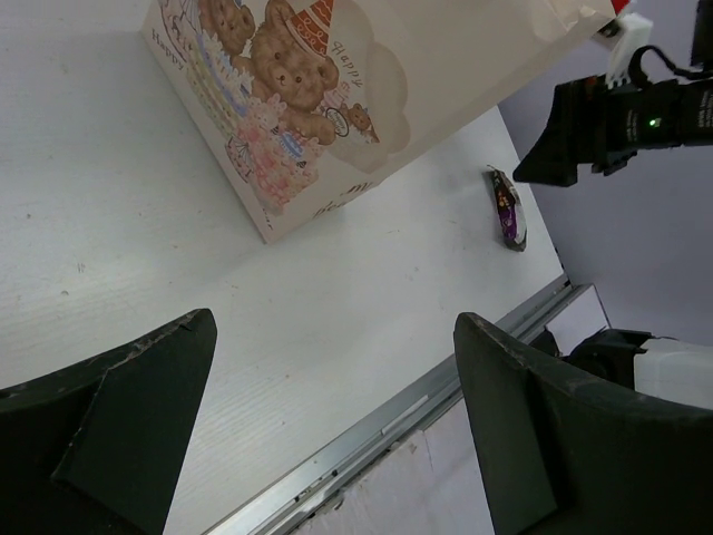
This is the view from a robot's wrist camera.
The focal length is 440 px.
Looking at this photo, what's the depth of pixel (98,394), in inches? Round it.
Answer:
I'd estimate 3 in.
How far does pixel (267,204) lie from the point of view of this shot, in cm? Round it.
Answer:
The depth is 35 cm.
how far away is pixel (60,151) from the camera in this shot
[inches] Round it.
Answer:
I'd say 12 in.
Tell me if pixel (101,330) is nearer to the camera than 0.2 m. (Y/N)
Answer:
N.
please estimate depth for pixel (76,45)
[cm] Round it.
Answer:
Roughly 33 cm.
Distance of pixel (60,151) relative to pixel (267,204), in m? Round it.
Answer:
It comes to 0.15 m.
